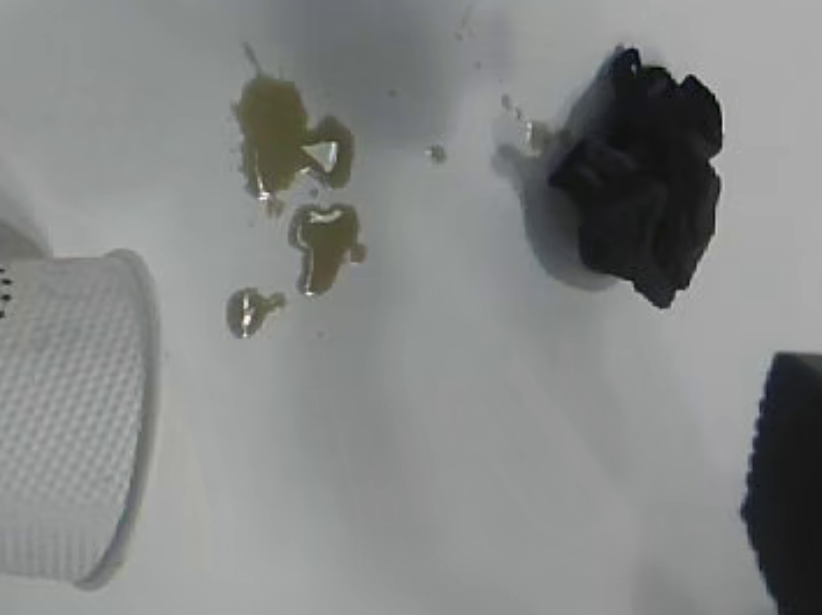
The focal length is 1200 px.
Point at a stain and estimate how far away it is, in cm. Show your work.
Location: (323, 235)
Edges: (322, 207), (334, 282)
Apparent size = √((334 − 322)² + (282 − 207)²) = 76 px
Actual size ≈ 2.8 cm
Depth = focal length × actual size ÷ apparent size = 1200 × 2.8 ÷ 76 = 44.2 cm
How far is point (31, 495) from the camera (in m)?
0.278
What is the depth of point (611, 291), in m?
0.500
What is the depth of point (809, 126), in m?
0.550
